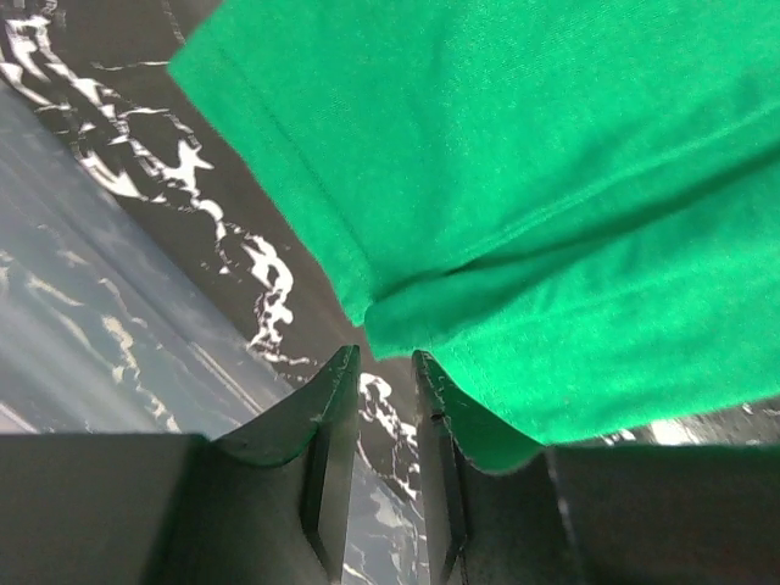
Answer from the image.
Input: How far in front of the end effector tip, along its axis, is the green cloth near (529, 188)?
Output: About 44 mm, forward only.
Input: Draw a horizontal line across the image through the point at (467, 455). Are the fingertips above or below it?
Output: The fingertips appear above the point at (467, 455) in the image.
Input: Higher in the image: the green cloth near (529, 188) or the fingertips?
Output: In the image, the green cloth near (529, 188) appears higher than the fingertips.
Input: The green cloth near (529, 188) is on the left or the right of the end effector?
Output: Right.
